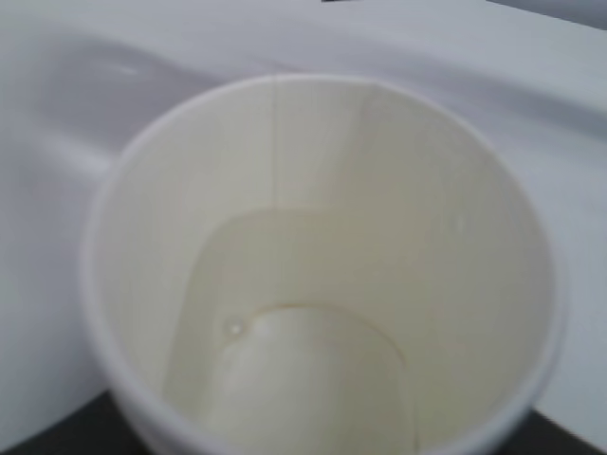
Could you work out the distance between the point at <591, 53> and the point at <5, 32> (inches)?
19.3 inches

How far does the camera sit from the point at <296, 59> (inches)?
13.7 inches

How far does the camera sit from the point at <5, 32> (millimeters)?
320 millimeters

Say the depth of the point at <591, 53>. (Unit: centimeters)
44.3 centimeters

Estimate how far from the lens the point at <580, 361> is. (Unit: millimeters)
163 millimeters

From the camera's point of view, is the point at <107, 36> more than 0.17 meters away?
yes

